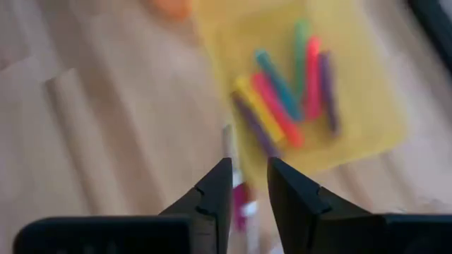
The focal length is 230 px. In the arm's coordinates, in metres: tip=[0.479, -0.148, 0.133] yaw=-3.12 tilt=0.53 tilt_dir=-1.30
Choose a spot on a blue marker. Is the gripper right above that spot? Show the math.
Blue marker: at (278, 82)
Where the gripper would land: (258, 164)
Gap right in the picture ≈ 0.022 m
Gap up in the picture ≈ 0.085 m
Picture right, in the arm's axes = (cos(yaw), sin(yaw)) = (cos(-3.12), sin(-3.12)) = (-1.000, -0.022)
Picture up, in the arm's axes = (-sin(yaw), cos(yaw)) = (0.022, -1.000)
Move = gap right * picture right + gap up * picture up = 0.022 * (-1.000, -0.022) + 0.085 * (0.022, -1.000) = (-0.020, -0.085) m
Target = tip + move = (0.479, -0.148) + (-0.020, -0.085) = (0.459, -0.233) m
Distance to move = sqrt((-0.020)^2 + (-0.085)^2) = 0.087 m
Lined up (within 0.02 m)? 0.087 >= 0.02, so no
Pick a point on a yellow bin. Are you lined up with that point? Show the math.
Yellow bin: at (244, 25)
Where the gripper would land: (258, 164)
Gap right in the picture ≈ -0.014 m
Gap up in the picture ≈ 0.151 m
Picture right, in the arm's axes = (cos(yaw), sin(yaw)) = (cos(-3.12), sin(-3.12)) = (-1.000, -0.022)
Picture up, in the arm's axes = (-sin(yaw), cos(yaw)) = (0.022, -1.000)
Move = gap right * picture right + gap up * picture up = -0.014 * (-1.000, -0.022) + 0.151 * (0.022, -1.000) = (0.017, -0.151) m
Target = tip + move = (0.479, -0.148) + (0.017, -0.151) = (0.496, -0.299) m
Distance to move = sqrt(0.017^2 + (-0.151)^2) = 0.152 m
Lined up (within 0.02 m)? 0.152 >= 0.02, so no
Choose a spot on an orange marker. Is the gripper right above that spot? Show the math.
Orange marker: at (261, 85)
Where the gripper would land: (258, 164)
Gap right in the picture ≈ 0.004 m
Gap up in the picture ≈ 0.083 m
Picture right, in the arm's axes = (cos(yaw), sin(yaw)) = (cos(-3.12), sin(-3.12)) = (-1.000, -0.022)
Picture up, in the arm's axes = (-sin(yaw), cos(yaw)) = (0.022, -1.000)
Move = gap right * picture right + gap up * picture up = 0.004 * (-1.000, -0.022) + 0.083 * (0.022, -1.000) = (-0.002, -0.083) m
Target = tip + move = (0.479, -0.148) + (-0.002, -0.083) = (0.477, -0.231) m
Distance to move = sqrt((-0.002)^2 + (-0.083)^2) = 0.083 m
Lined up (within 0.02 m)? 0.083 >= 0.02, so no
